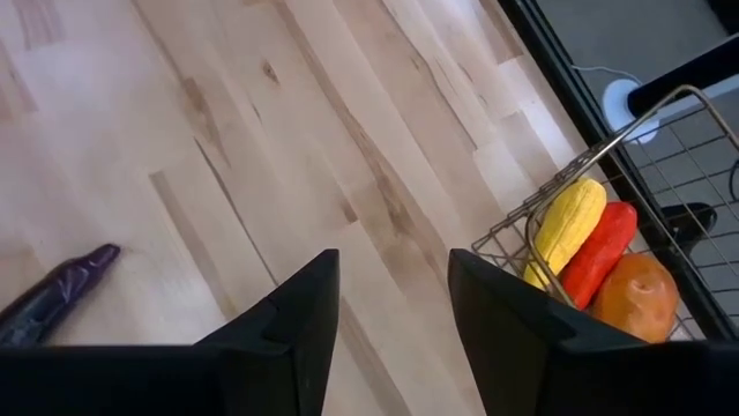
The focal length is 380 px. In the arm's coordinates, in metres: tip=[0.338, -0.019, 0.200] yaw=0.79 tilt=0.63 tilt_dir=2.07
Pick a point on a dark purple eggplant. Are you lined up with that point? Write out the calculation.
Dark purple eggplant: pixel (35, 316)
Where the gripper would land if lowered straight down: (328, 287)
Offset right in the picture: about -0.186 m
Offset up in the picture: about -0.021 m
Picture right, in the arm's axes = (cos(yaw), sin(yaw)) = (cos(0.79), sin(0.79)) = (0.704, 0.710)
Picture up, in the arm's axes = (-sin(yaw), cos(yaw)) = (-0.710, 0.704)
Move = offset right * picture right + offset up * picture up = -0.186 * (0.704, 0.710) + (-0.021) * (-0.710, 0.704) = (-0.116, -0.147) m
New position = tip + move = (0.338, -0.019) + (-0.116, -0.147) = (0.222, -0.166) m
Distance to move = sqrt((-0.116)^2 + (-0.147)^2) = 0.187 m
Lined up (within 0.02 m)? 0.187 >= 0.02, so no
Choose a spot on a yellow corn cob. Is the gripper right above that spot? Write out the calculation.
Yellow corn cob: pixel (579, 206)
Where the gripper would land if lowered straight down: (328, 287)
Offset right in the picture: about 0.224 m
Offset up in the picture: about 0.074 m
Picture right, in the arm's axes = (cos(yaw), sin(yaw)) = (cos(0.79), sin(0.79)) = (0.704, 0.710)
Picture up, in the arm's axes = (-sin(yaw), cos(yaw)) = (-0.710, 0.704)
Move = offset right * picture right + offset up * picture up = 0.224 * (0.704, 0.710) + 0.074 * (-0.710, 0.704) = (0.105, 0.211) m
New position = tip + move = (0.338, -0.019) + (0.105, 0.211) = (0.443, 0.192) m
Distance to move = sqrt(0.105^2 + 0.211^2) = 0.236 m
Lined up (within 0.02 m)? 0.236 >= 0.02, so no
